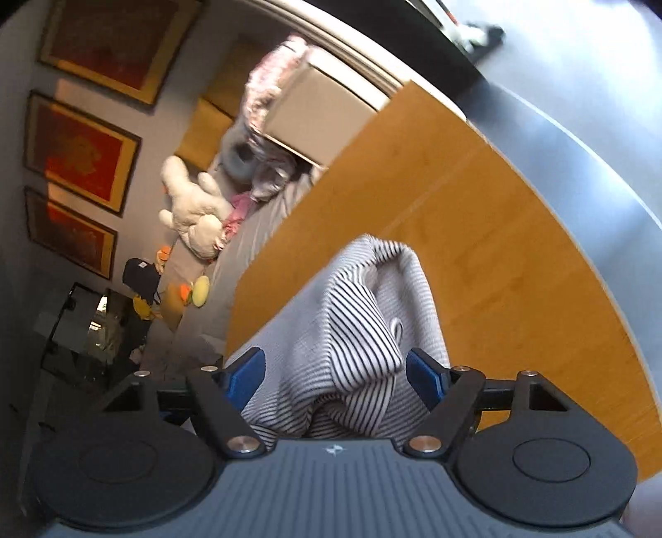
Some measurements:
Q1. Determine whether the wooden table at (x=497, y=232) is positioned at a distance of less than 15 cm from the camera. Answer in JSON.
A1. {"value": false}

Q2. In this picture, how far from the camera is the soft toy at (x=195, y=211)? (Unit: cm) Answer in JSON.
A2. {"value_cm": 148.9}

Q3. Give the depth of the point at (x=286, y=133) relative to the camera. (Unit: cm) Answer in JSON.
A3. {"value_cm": 75.2}

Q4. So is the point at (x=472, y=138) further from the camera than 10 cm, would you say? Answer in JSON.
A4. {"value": true}

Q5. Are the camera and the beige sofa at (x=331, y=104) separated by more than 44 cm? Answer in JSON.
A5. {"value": true}

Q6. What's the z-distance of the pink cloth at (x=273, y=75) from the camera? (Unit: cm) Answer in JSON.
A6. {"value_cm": 68.8}

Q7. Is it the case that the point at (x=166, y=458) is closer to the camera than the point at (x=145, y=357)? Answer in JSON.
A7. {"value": true}

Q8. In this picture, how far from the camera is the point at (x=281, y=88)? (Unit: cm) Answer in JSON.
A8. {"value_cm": 70.8}

